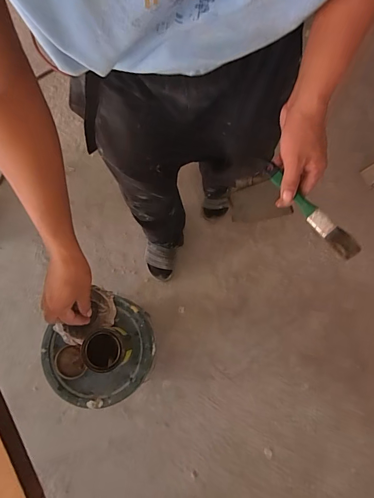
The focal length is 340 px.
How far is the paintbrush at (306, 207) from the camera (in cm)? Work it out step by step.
Edges: (265, 170), (356, 255)
True span across the view ≈ 17.6 cm
Apparent span = √((356 - 265)² + (255 - 170)²) = 125 px
Distance from the camera = focal length × true span / apparent span = 340 × 17.6 / 125 = 47.9 cm
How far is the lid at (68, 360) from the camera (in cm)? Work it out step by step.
Edges: (70, 345), (70, 379)
True span across the view ≈ 9.4 cm
Apparent span = 379 - 345 = 34 px
Distance from the camera = focal length × true span / apparent span = 340 × 9.4 / 34 = 94.0 cm
